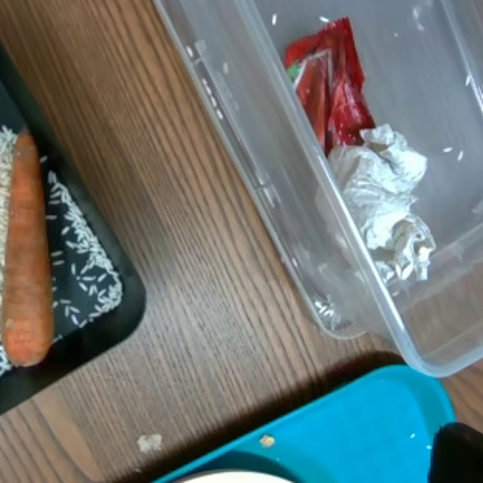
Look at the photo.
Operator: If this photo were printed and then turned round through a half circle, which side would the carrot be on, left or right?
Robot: Right
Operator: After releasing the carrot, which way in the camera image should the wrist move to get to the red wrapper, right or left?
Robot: Right
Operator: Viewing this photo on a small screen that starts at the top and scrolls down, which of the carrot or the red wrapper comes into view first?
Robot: The red wrapper
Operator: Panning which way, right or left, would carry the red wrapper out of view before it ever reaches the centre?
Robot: Left
